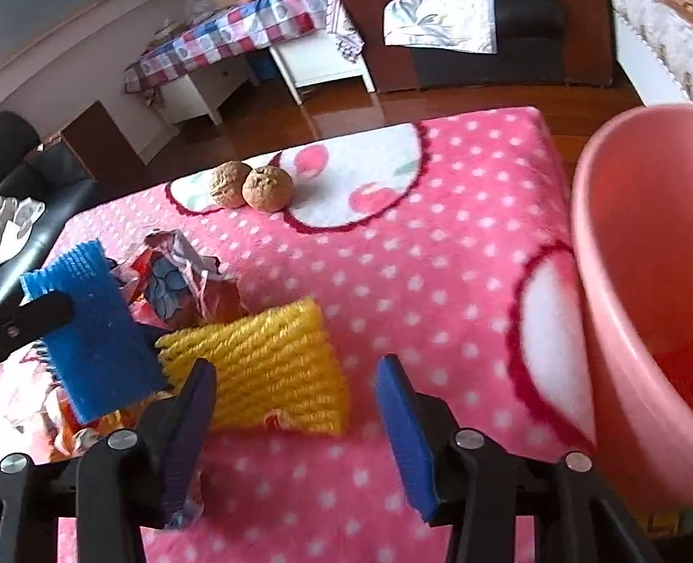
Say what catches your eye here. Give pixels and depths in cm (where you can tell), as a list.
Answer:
- pink basin [685,291]
- yellow foam net [268,367]
- pink dotted blanket [420,259]: 20.5 cm

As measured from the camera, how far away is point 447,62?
3.866ft

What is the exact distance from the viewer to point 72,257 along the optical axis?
6.40 inches

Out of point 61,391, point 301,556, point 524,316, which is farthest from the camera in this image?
point 61,391

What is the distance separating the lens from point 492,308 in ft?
0.555

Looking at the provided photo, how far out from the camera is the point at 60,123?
54.18 inches

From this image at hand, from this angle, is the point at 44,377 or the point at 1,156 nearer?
the point at 44,377

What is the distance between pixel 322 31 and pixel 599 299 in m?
1.542

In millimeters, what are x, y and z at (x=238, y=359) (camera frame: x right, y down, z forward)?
(-44, 33, 154)

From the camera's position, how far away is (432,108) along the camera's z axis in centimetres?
126.3

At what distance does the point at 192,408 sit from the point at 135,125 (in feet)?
7.279

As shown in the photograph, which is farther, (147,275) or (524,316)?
(147,275)

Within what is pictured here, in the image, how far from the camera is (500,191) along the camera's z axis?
208mm

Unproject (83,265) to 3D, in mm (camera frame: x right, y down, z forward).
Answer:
(-132, -7, 164)

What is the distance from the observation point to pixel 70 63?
133.8 centimetres

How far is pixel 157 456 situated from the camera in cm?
6.8

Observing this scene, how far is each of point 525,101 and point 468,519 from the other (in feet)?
4.455

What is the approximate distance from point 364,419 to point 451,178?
0.154m
